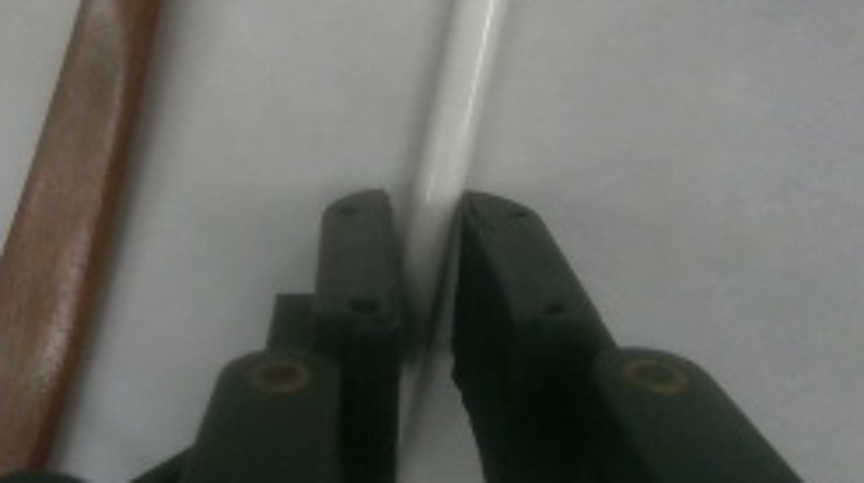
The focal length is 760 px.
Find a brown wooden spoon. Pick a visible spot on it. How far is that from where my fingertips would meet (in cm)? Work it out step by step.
Where the fingertips would meet: at (415, 244), depth ≈ 11.2 cm
Brown wooden spoon: at (29, 344), depth ≈ 10.4 cm
Ahead = object depth - fingertip depth = 10.4 - 11.2 = -0.8 cm
Right of the fingertips ≈ -5.4 cm
Down from the fingertips ≈ 1.3 cm
Total distance = sqrt(ahead^2 + right^2 + down^2) = sqrt((-0.8)^2 + (-5.4)^2 + 1.3^2) = 5.6 cm
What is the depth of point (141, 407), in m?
0.114
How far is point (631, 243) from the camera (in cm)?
10.9
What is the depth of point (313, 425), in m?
0.061
